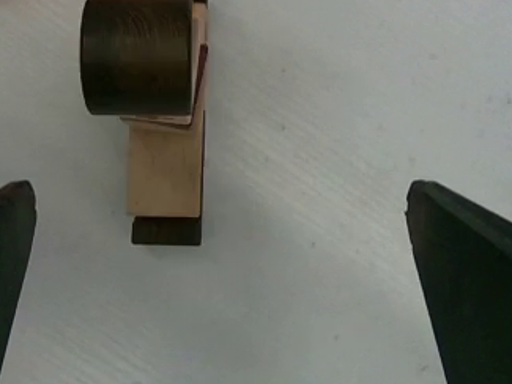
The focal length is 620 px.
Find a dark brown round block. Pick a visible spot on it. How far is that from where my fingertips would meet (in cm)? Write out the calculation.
Where the fingertips would meet: at (224, 182), depth ≈ 14.9 cm
Dark brown round block: at (134, 35), depth ≈ 16.8 cm
Forward = object depth - fingertip depth = 16.8 - 14.9 = 1.9 cm
Right of the fingertips ≈ -2.4 cm
Down from the fingertips ≈ -3.7 cm
Straight-line distance = sqrt(forward^2 + right^2 + down^2) = sqrt(1.9^2 + (-2.4)^2 + (-3.7)^2) = 4.8 cm
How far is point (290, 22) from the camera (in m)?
0.29
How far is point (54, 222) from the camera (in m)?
0.28
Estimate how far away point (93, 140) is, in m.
0.28
